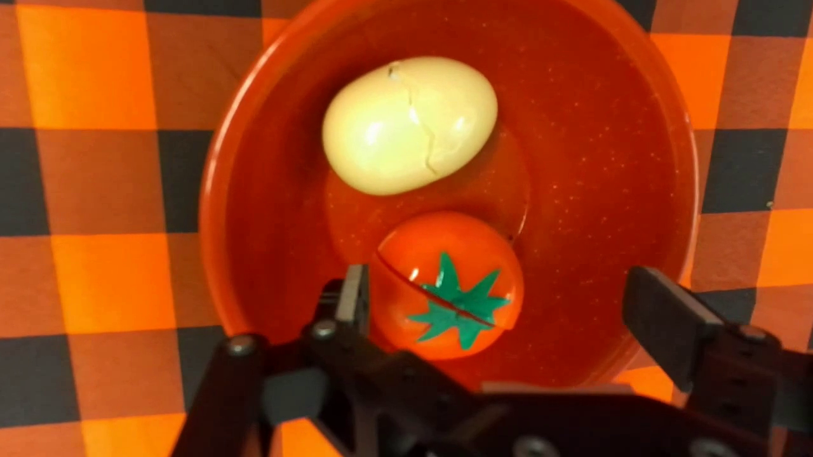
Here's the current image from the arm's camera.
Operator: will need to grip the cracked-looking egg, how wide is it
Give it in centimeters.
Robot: Approximately 4.3 cm.
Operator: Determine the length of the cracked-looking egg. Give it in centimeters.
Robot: Approximately 6.4 cm.
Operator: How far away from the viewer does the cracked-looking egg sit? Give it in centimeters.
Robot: Approximately 15.5 cm.
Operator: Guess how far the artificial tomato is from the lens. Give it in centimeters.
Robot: Approximately 16.8 cm.
